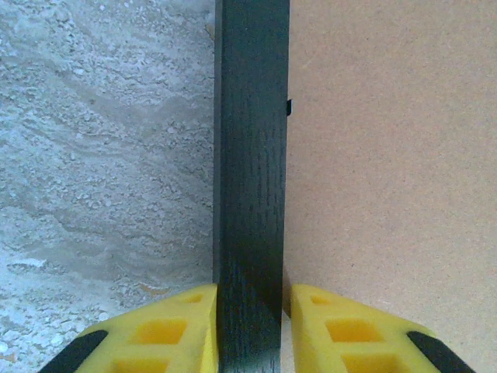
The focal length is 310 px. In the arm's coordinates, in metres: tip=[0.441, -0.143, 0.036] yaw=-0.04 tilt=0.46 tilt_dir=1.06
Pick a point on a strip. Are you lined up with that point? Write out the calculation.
Strip: at (251, 81)
Where the gripper would land: (256, 301)
Offset right in the image ≈ -0.002 m
Offset up in the image ≈ 0.066 m
Image right, in the arm's axes = (cos(yaw), sin(yaw)) = (cos(-0.04), sin(-0.04)) = (0.999, -0.040)
Image up, in the arm's axes = (-sin(yaw), cos(yaw)) = (0.040, 0.999)
Move = offset right * image right + offset up * image up = -0.002 * (0.999, -0.040) + 0.066 * (0.040, 0.999) = (0.001, 0.066) m
Goal = tip + move = (0.441, -0.143) + (0.001, 0.066) = (0.442, -0.077) m
Distance to move = sqrt(0.001^2 + 0.066^2) = 0.066 m
Lined up (within 0.02 m)? 0.066 >= 0.02, so no
